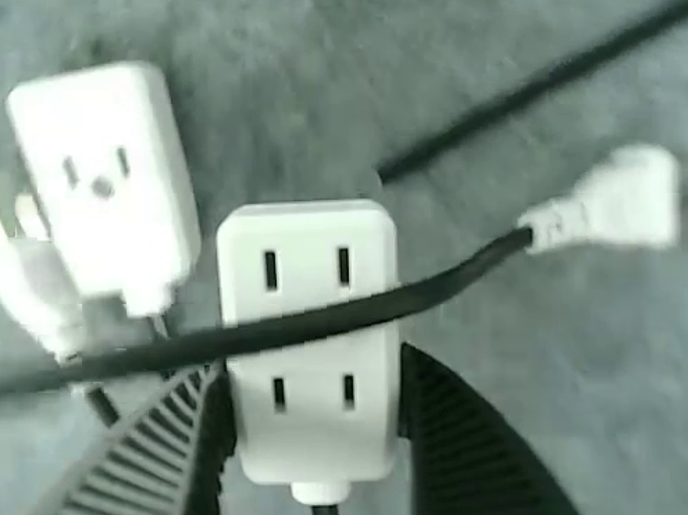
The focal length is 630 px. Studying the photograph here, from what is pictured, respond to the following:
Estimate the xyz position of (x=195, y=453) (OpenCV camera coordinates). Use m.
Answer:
(-0.022, 0.029, 0.092)

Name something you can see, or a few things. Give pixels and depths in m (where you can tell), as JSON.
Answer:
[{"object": "double socket", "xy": [306, 239], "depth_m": 0.103}, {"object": "cord", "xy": [438, 290]}]

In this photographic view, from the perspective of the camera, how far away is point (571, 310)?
0.162m

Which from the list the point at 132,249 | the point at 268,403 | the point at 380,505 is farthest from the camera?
the point at 380,505

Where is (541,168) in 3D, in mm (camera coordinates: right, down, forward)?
(47, -21, 152)

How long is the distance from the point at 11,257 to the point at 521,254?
11.9 centimetres

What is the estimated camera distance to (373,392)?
10.9 centimetres

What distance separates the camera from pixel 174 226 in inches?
5.28

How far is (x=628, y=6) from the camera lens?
0.142m

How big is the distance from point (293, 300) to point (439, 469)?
0.035m

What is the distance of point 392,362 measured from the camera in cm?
10.9

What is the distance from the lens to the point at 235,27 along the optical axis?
5.57 inches

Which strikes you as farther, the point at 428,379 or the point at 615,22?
the point at 615,22

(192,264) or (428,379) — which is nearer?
(428,379)

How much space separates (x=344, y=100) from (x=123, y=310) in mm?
75

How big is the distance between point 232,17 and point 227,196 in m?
0.041

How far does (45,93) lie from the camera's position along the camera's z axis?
4.95 inches

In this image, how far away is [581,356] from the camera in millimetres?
165
